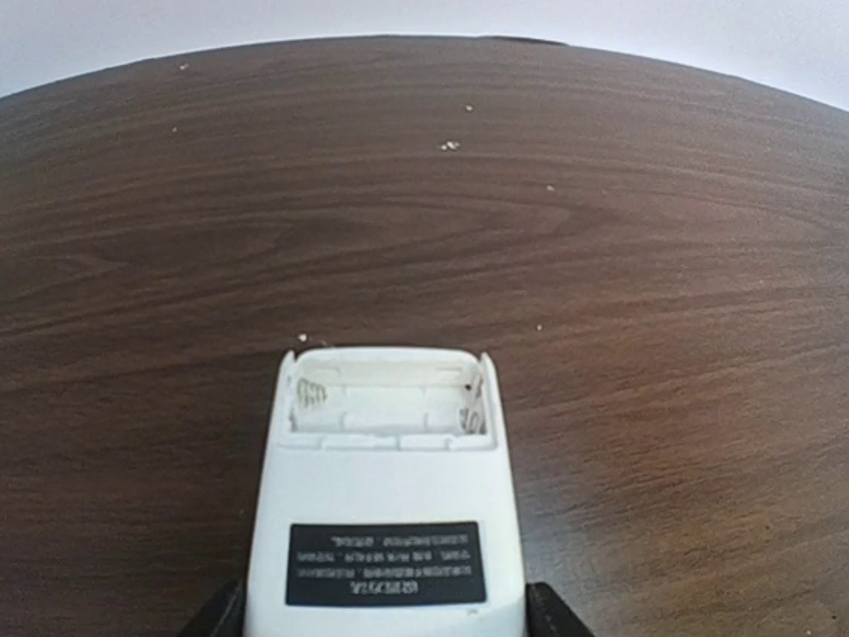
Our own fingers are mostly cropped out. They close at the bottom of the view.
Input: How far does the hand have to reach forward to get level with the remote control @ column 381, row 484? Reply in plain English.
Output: The approach depth from the fingertips to the remote control @ column 381, row 484 is about 0.014 m.
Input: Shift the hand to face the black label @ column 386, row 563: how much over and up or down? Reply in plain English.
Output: For a straight-on approach to the black label @ column 386, row 563, shift the end effector 0.000 m right and 0.016 m up.
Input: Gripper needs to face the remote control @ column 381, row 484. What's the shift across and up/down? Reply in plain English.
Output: Pointing the fingers straight at the remote control @ column 381, row 484 calls for a shift of 0.001 m left and 0.023 m up.
